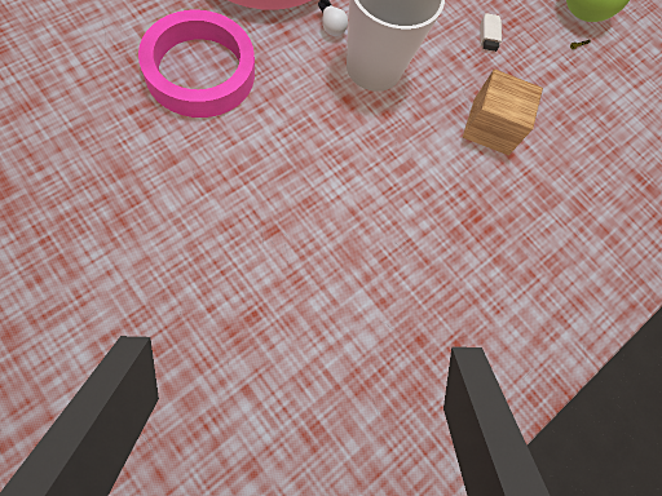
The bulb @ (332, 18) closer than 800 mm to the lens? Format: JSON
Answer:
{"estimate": true}
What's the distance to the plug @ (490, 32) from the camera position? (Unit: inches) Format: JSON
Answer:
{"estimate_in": 20.1}
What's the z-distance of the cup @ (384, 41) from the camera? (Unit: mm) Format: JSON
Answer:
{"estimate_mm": 407}
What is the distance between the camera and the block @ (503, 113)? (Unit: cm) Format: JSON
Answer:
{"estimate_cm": 43.2}
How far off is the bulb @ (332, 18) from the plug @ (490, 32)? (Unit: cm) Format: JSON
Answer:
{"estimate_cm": 16.7}
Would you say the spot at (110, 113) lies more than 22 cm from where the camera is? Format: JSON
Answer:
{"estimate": true}
